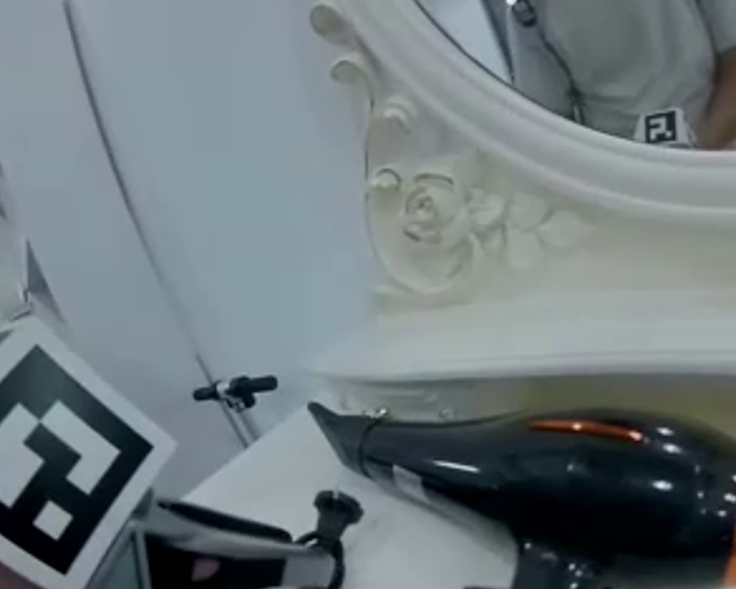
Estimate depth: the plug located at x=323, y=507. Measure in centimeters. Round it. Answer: 21 cm.
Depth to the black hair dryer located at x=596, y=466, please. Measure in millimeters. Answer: Maybe 133 mm.
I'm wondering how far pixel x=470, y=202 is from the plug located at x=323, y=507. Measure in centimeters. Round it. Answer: They're about 28 cm apart.
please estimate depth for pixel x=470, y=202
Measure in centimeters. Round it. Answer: About 35 cm.
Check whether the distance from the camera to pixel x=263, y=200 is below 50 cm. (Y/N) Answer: N
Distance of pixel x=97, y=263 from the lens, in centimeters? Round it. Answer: Close to 80 cm.
